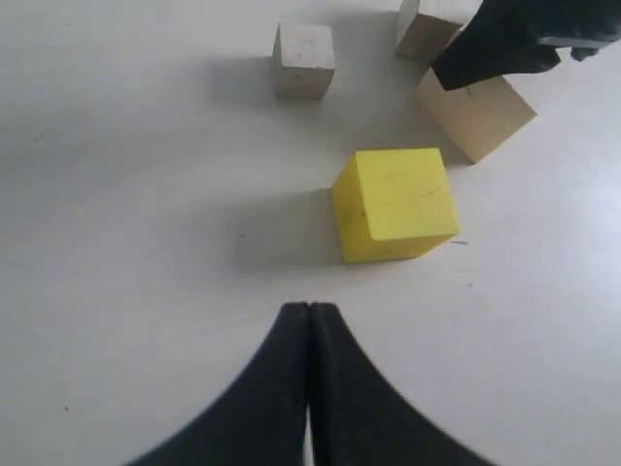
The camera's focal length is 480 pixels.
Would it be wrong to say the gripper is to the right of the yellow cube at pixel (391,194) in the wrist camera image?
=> yes
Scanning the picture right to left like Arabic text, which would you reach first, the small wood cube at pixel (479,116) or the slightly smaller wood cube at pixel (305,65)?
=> the small wood cube
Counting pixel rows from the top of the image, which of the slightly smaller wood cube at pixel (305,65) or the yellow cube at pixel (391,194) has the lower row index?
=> the slightly smaller wood cube
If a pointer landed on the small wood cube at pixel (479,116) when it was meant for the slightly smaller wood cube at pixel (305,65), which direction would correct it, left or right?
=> left
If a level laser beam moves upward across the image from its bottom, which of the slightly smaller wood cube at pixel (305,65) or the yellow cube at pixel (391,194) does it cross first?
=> the yellow cube
